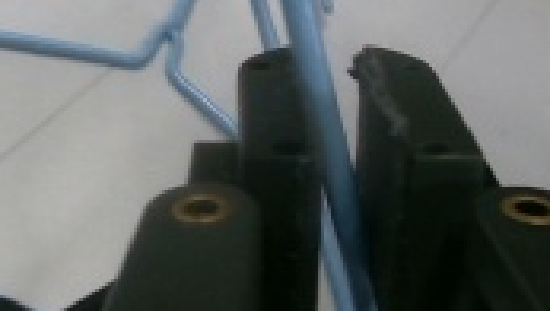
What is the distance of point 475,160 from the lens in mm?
84

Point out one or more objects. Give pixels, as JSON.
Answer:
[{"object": "blue hangers", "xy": [332, 144]}]

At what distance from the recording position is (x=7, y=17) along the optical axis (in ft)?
0.767

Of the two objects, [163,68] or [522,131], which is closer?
[163,68]

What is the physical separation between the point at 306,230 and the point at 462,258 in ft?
0.066

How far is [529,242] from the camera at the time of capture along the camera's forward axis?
74mm

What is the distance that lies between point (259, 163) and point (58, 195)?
142mm

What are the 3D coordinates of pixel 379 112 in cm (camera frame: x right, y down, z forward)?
(1.5, -0.6, 9.7)

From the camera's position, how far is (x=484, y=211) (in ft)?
0.261

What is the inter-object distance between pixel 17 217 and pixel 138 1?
96 mm

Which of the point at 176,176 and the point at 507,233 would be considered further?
the point at 176,176

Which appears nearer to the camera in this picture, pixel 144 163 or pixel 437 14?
pixel 144 163

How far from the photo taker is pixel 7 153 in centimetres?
21.3

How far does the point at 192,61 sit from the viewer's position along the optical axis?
10.01 inches

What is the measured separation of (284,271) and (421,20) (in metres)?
0.245

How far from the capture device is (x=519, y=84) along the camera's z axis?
12.50 inches

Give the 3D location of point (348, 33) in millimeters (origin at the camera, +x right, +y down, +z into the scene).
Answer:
(31, -51, 291)

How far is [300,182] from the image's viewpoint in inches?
3.37
